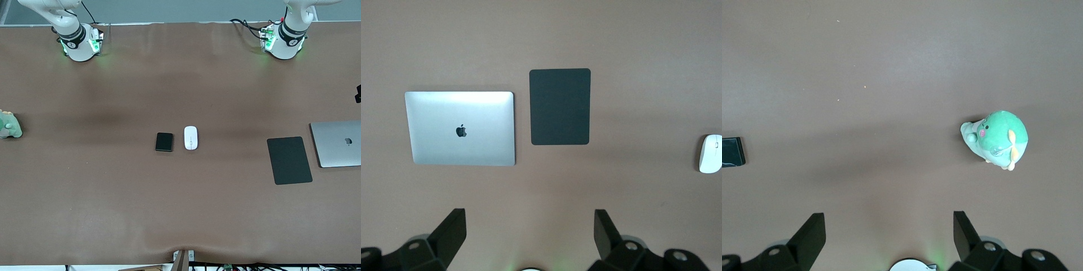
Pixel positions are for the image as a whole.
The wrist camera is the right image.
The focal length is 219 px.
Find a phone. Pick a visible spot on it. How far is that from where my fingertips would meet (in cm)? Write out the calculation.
Where the fingertips would meet: pixel (889, 215), depth ≈ 16.4 cm
Phone: pixel (733, 152), depth ≈ 61.6 cm
Ahead = object depth − fingertip depth = 61.6 − 16.4 = 45.2 cm
Right of the fingertips ≈ -47.6 cm
Down from the fingertips ≈ -1.3 cm
Distance = √(ahead² + right² + down²) = √(45.2² + (-47.6)² + (-1.3)²) = 65.7 cm
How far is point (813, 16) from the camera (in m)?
0.557
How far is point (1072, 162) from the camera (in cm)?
64.8
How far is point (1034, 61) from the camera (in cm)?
58.5
